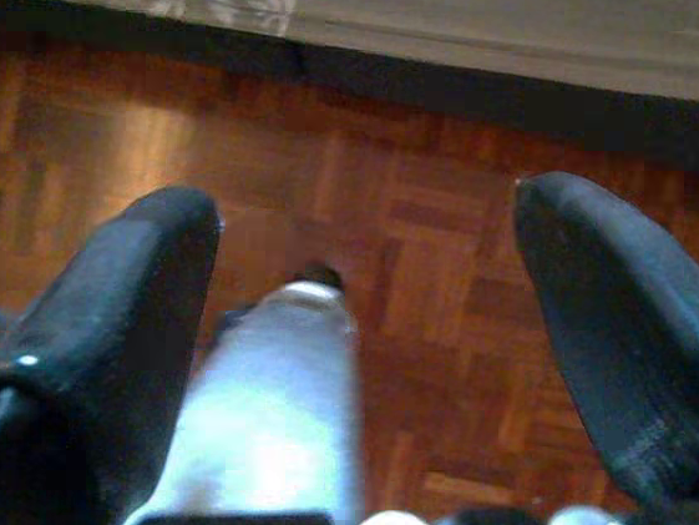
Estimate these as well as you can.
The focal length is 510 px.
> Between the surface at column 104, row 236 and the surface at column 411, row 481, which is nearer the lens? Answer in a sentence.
Between the surface at column 411, row 481 and the surface at column 104, row 236, the one that comes first in depth is the surface at column 104, row 236.
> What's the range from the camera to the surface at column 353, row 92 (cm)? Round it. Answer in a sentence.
In this image, the depth of the surface at column 353, row 92 is roughly 64cm.
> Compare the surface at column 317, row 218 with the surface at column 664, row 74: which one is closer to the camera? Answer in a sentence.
Of the surface at column 664, row 74 and the surface at column 317, row 218, the one nearer the lens is the surface at column 664, row 74.
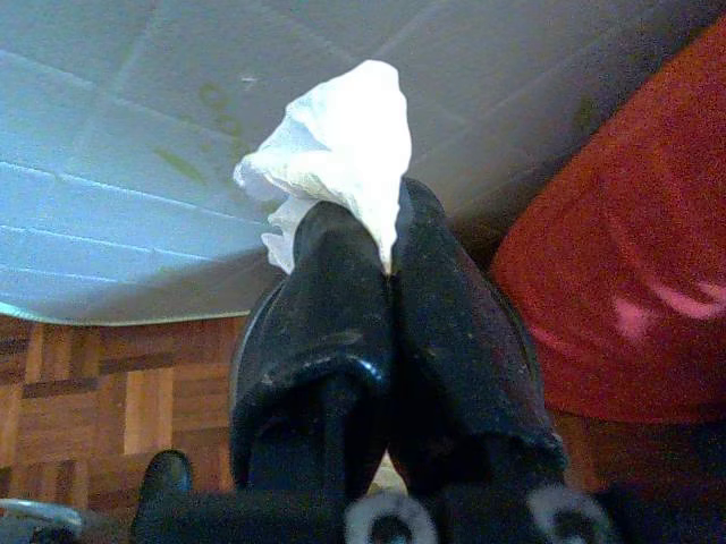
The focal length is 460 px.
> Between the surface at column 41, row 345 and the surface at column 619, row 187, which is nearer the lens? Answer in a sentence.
Between the surface at column 619, row 187 and the surface at column 41, row 345, the one that comes first in depth is the surface at column 619, row 187.
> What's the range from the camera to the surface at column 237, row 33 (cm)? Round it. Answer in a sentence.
In this image, the depth of the surface at column 237, row 33 is roughly 22cm.
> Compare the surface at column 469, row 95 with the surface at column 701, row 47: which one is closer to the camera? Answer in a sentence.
Of the surface at column 701, row 47 and the surface at column 469, row 95, the one nearer the lens is the surface at column 701, row 47.
